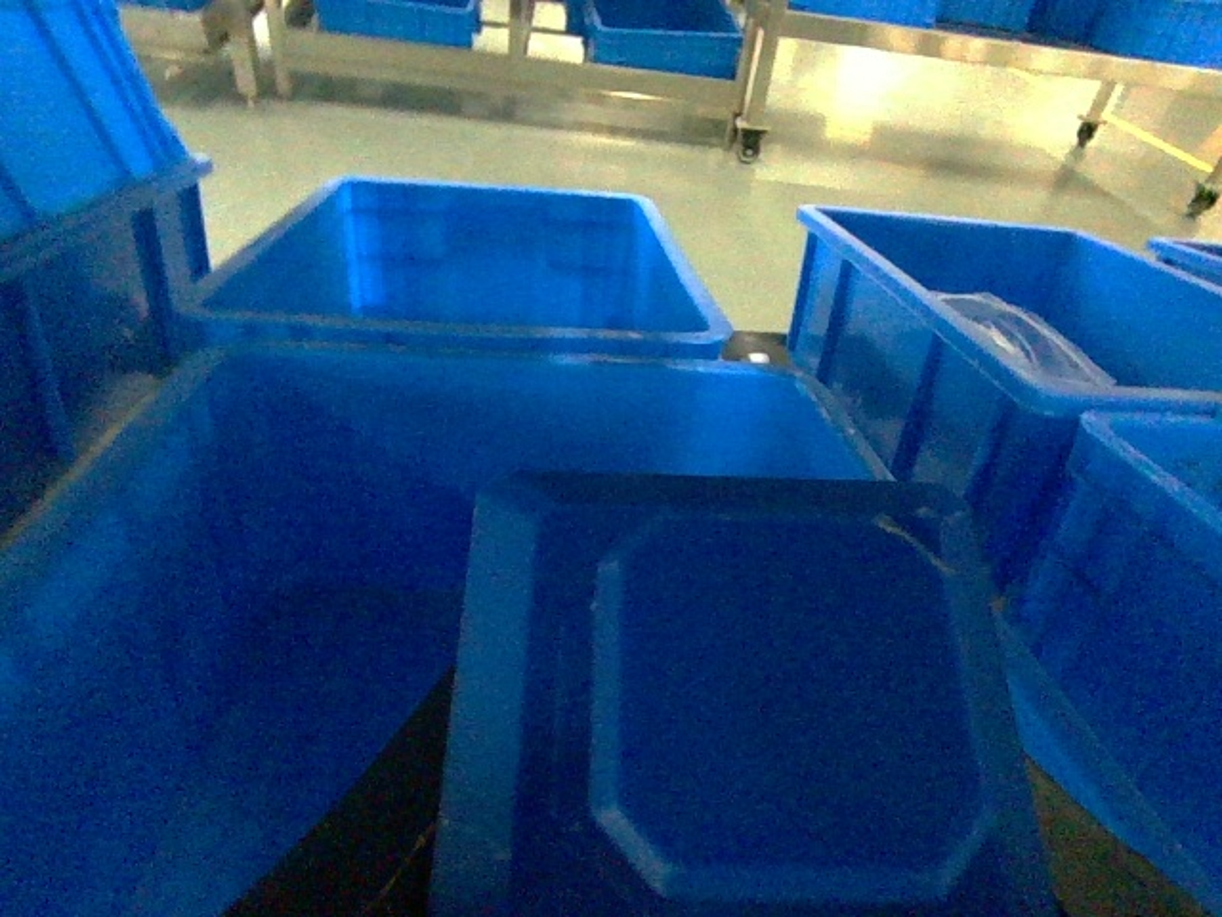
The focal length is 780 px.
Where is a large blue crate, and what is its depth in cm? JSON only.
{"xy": [379, 262], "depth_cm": 79.0}
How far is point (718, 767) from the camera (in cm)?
6.0
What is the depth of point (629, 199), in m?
0.785
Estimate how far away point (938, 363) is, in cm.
55.4
